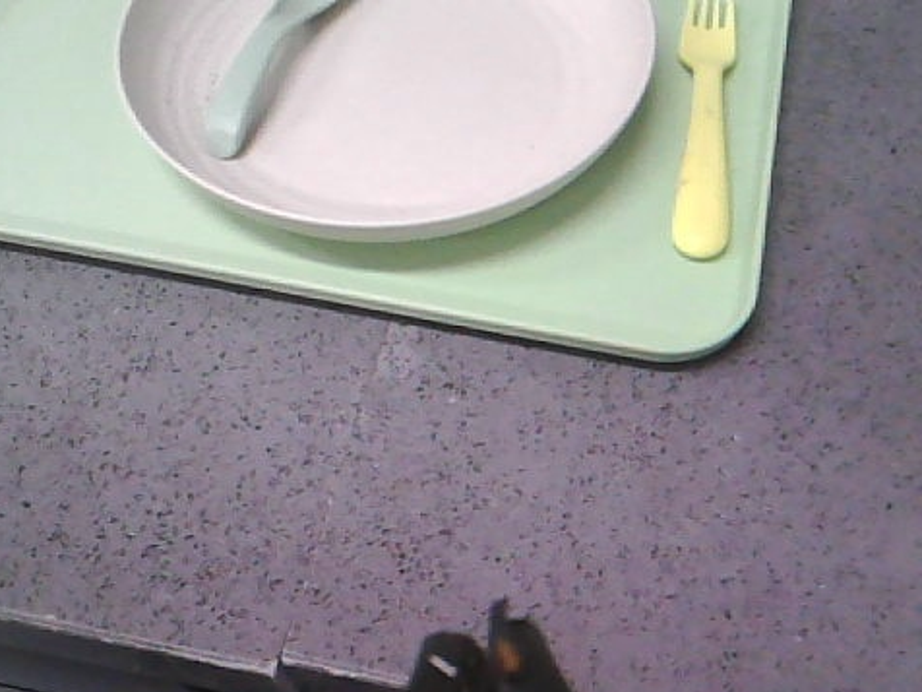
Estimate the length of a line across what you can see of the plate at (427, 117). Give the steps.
Actual size ≈ 19.4 cm
Opposite edges: (136, 121), (626, 121)
Apparent size = 626 - 136 = 490 px
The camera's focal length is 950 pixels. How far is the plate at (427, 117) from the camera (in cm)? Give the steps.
Depth = focal length × actual size / apparent size = 950 × 19.4 / 490 = 37.6 cm
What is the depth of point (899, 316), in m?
0.36
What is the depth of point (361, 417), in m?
0.34
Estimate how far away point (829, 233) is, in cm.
38.0
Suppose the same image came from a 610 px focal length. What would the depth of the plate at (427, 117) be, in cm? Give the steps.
Depth = focal length × actual size / apparent size = 610 × 19.4 / 490 = 24.2 cm
